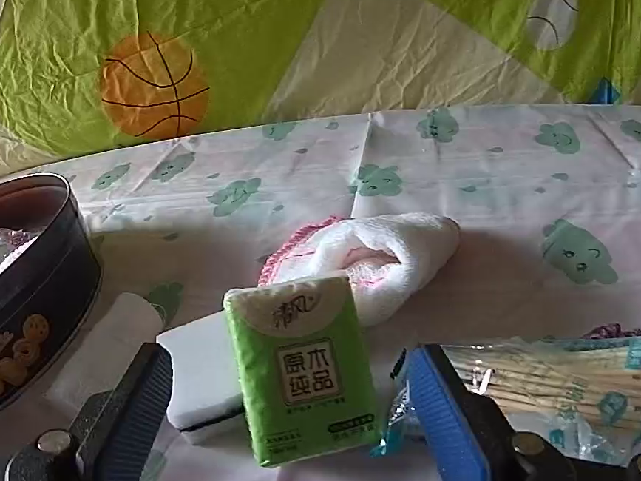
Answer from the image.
true width of the green tissue pack (m) = 0.049
viewer distance to the plastic bag at pixel (593, 396) (m) = 0.111
the green tissue pack depth estimate (m) = 0.156
